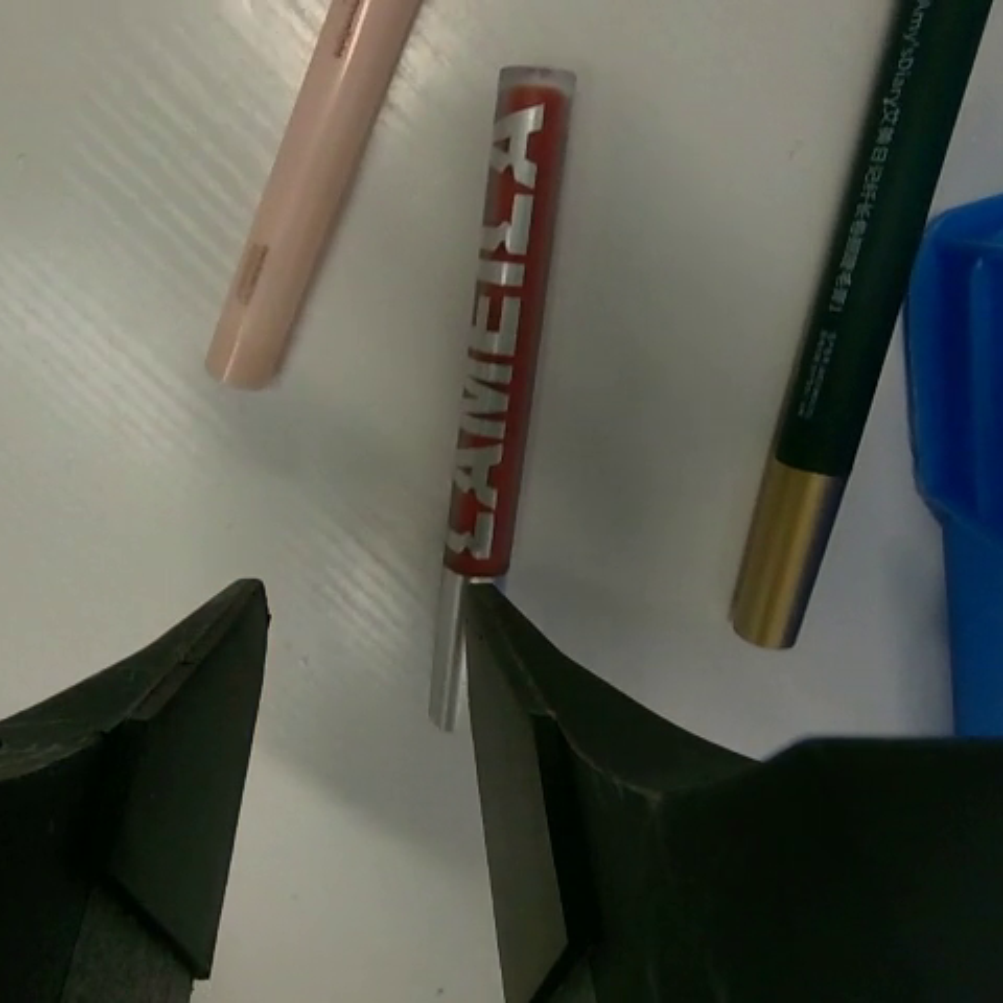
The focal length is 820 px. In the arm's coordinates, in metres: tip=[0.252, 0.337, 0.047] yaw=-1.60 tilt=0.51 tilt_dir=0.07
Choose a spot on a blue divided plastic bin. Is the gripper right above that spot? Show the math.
Blue divided plastic bin: pixel (976, 287)
Going straight down, the gripper lands at: (376, 536)
Error right in the picture ≈ 0.102 m
Error up in the picture ≈ 0.055 m
Picture right, in the arm's axes = (cos(yaw), sin(yaw)) = (cos(-1.60), sin(-1.60)) = (-0.029, -1.000)
Picture up, in the arm's axes = (-sin(yaw), cos(yaw)) = (1.000, -0.029)
Move = error right · picture right + error up · picture up = 0.102 · (-0.029, -1.000) + 0.055 · (1.000, -0.029) = (0.052, -0.104) m
Goal = tip + move = (0.252, 0.337) + (0.052, -0.104) = (0.304, 0.233) m
Distance to move = √(0.052² + (-0.104)²) = 0.116 m
Lined up (within 0.02 m)? 0.116 ≥ 0.02, so no
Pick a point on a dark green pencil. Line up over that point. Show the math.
Dark green pencil: pixel (935, 32)
Going straight down, the gripper lands at: (376, 536)
Error right in the picture ≈ 0.092 m
Error up in the picture ≈ 0.094 m
Picture right, in the arm's axes = (cos(yaw), sin(yaw)) = (cos(-1.60), sin(-1.60)) = (-0.029, -1.000)
Picture up, in the arm's axes = (-sin(yaw), cos(yaw)) = (1.000, -0.029)
Move = error right · picture right + error up · picture up = 0.092 · (-0.029, -1.000) + 0.094 · (1.000, -0.029) = (0.091, -0.095) m
Goal = tip + move = (0.252, 0.337) + (0.091, -0.095) = (0.343, 0.242) m
Distance to move = √(0.091² + (-0.095)²) = 0.132 m
Already lined up (within 0.02 m)? 0.132 ≥ 0.02, so no
